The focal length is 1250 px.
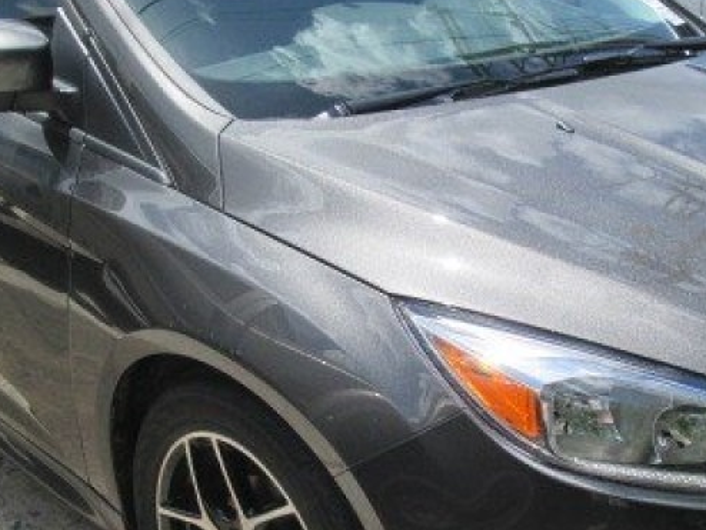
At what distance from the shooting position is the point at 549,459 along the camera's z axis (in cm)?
178

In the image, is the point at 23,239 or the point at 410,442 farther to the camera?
the point at 23,239

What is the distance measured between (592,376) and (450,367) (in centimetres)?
21

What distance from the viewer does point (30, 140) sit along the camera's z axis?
103 inches

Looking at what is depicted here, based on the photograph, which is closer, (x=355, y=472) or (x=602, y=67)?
(x=355, y=472)

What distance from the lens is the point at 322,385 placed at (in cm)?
194

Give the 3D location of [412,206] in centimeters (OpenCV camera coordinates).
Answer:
(10, -10, 208)

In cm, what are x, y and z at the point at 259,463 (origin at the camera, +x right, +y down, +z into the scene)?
(-16, 33, 210)

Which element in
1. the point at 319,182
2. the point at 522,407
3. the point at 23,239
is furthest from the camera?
the point at 23,239

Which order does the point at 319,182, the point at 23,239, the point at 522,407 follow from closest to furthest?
the point at 522,407
the point at 319,182
the point at 23,239

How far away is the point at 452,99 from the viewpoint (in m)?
2.53

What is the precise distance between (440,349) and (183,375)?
604 millimetres

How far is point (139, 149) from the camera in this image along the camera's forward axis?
237cm

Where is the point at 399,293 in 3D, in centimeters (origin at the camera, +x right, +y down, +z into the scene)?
(7, 4, 194)

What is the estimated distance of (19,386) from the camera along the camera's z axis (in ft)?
9.09

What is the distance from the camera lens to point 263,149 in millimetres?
2252

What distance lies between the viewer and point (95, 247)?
2389 millimetres

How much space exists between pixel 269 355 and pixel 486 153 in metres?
0.59

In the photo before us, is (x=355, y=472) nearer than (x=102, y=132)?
Yes

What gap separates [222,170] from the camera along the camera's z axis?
224cm

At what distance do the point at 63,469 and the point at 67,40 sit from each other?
2.98ft

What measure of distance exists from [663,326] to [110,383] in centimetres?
109

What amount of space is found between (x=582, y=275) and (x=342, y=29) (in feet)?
3.14
